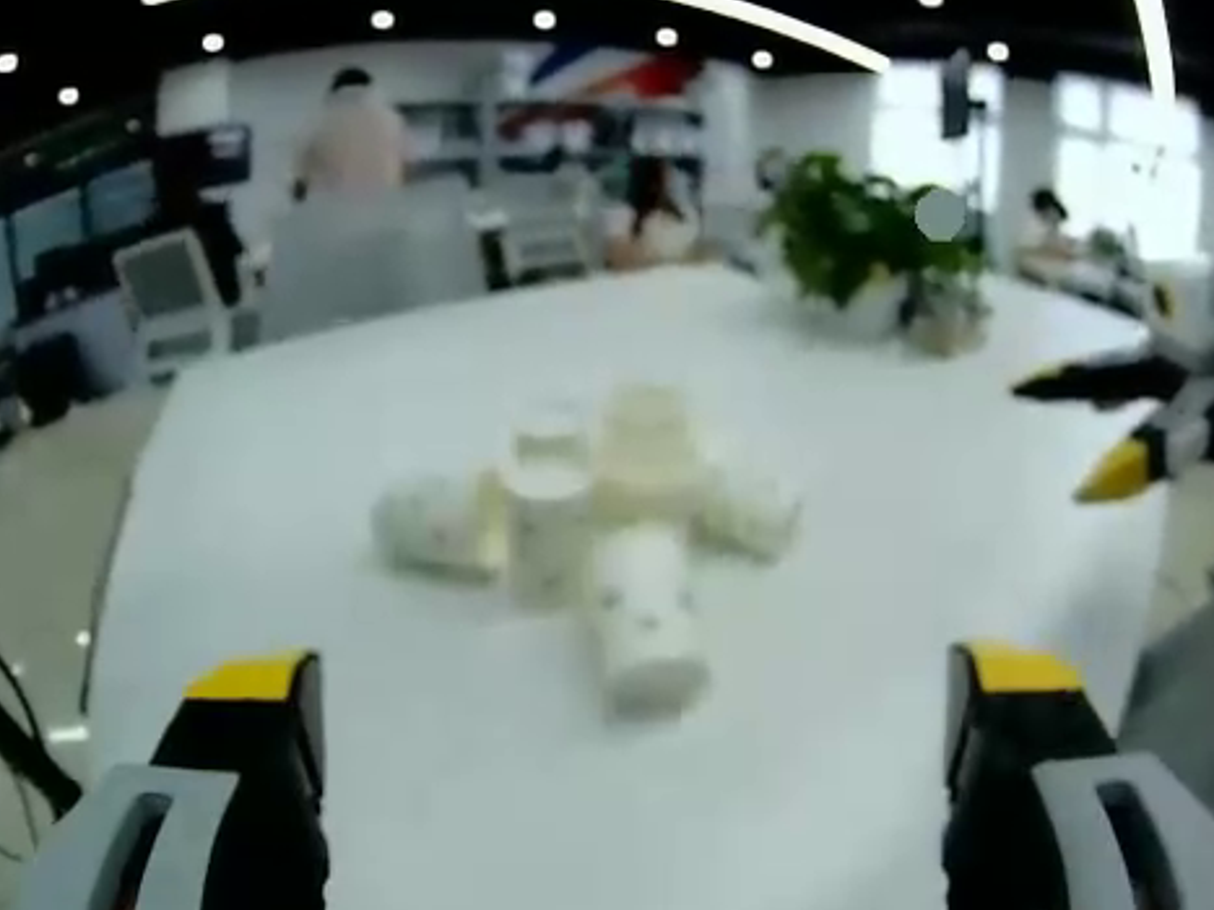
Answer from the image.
Does the right side of the frame lie nearer to the potted plant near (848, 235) than the left side does?

yes

Suppose the potted plant were placed in the white paper cup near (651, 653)'s spot. Would it appear larger in the camera image than it does now?

yes

If a robot cleared objects in order of distance from the camera, farthest first, would the white paper cup be cleared before the potted plant?

no

Cropping away the half of the image without the potted plant, which half would be kept, right or left?

right

Rotate this image 180 degrees: would the potted plant then appear lower than the white paper cup?

yes

